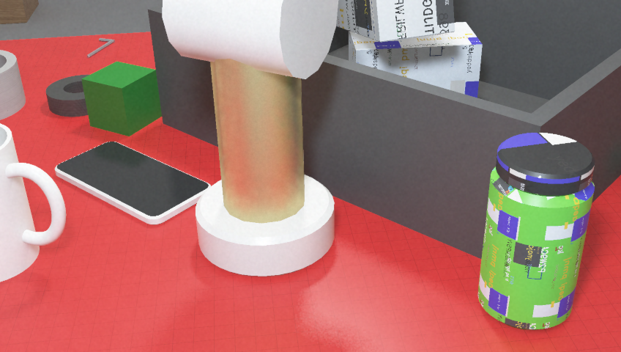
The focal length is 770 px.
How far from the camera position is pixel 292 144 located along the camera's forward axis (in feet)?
1.766

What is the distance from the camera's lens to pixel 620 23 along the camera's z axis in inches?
28.49

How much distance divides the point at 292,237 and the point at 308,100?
13.4 centimetres

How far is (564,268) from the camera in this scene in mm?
475

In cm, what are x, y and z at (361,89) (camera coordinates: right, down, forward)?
(3.9, -6.6, 58.5)

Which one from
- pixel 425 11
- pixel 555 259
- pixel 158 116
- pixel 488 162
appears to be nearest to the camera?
pixel 555 259

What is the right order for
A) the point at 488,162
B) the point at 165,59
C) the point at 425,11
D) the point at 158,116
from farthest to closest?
the point at 158,116, the point at 165,59, the point at 425,11, the point at 488,162

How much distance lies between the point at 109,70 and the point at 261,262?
32.9 centimetres

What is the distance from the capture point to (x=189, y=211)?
0.639m

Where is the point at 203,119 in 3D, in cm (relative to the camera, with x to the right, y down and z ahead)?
(-10.2, -5.4, 73.5)

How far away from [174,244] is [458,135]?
233mm

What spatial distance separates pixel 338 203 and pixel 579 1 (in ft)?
1.048

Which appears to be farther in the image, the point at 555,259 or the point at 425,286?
the point at 425,286

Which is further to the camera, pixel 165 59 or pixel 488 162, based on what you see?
pixel 165 59

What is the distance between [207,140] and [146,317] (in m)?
0.256

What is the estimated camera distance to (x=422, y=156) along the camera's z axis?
1.874 ft

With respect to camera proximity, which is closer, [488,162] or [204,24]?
[204,24]

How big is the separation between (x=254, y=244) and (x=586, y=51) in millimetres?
416

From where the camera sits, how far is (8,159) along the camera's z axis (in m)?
0.539

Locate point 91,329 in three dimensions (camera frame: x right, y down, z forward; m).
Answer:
(-0.147, 0.103, 0.515)

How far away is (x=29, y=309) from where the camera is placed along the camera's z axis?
534 millimetres

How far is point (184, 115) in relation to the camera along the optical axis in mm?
753

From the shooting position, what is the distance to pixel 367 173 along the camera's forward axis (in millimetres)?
616
